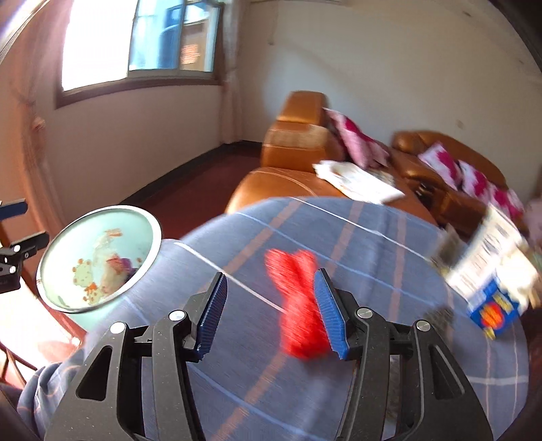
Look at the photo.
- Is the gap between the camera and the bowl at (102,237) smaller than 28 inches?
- yes
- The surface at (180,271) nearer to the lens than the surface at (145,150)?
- yes
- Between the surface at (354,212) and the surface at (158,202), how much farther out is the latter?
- approx. 44.1 inches
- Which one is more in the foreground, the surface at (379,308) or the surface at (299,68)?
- the surface at (379,308)
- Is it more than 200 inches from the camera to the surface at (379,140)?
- no
